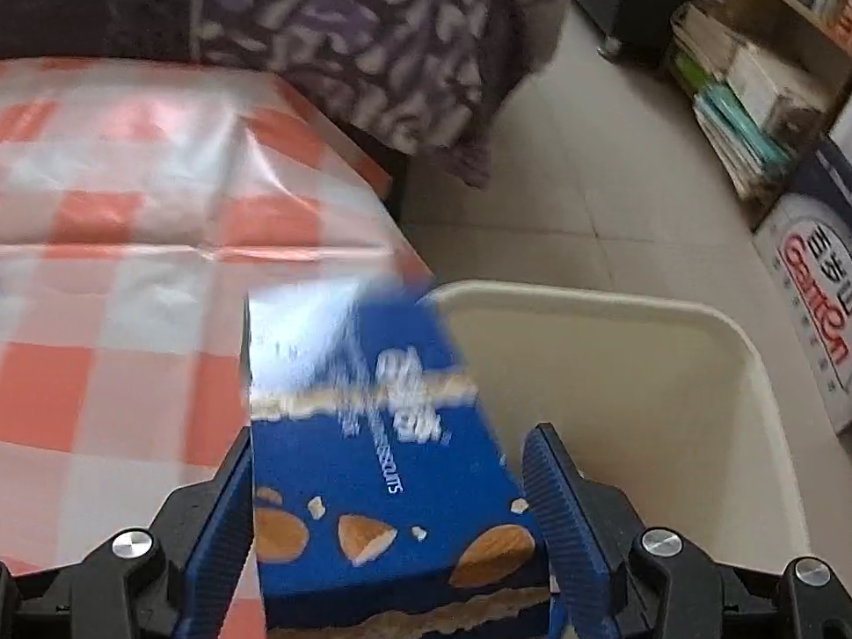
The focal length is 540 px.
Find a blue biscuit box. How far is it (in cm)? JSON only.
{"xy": [400, 550], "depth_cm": 8.7}
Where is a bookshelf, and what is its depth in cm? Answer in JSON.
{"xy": [796, 26], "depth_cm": 78.1}
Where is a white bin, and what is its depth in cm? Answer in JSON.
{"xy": [654, 391], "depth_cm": 33.9}
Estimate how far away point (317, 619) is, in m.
0.083
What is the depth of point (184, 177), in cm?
31.5
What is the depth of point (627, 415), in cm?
36.6
